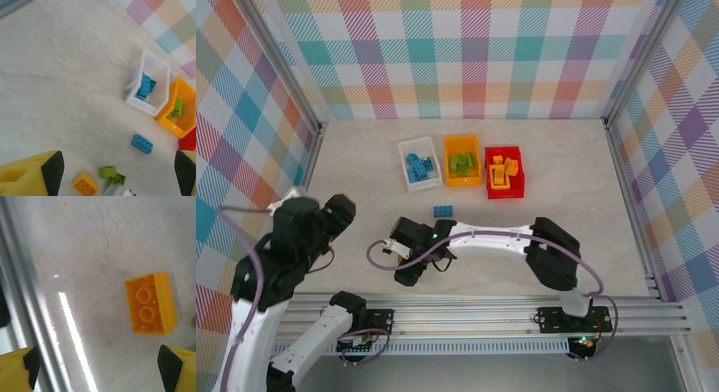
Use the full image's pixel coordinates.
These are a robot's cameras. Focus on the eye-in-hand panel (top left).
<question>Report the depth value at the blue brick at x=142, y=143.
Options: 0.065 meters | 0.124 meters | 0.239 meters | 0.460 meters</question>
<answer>0.460 meters</answer>
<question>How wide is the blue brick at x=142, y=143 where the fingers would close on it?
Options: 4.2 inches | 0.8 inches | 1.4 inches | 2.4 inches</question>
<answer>1.4 inches</answer>
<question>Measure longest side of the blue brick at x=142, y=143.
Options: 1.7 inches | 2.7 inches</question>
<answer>2.7 inches</answer>
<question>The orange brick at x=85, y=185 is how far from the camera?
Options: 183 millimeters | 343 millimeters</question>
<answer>343 millimeters</answer>
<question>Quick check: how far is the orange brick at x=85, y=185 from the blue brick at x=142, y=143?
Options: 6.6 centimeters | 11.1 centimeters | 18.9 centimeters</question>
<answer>18.9 centimeters</answer>
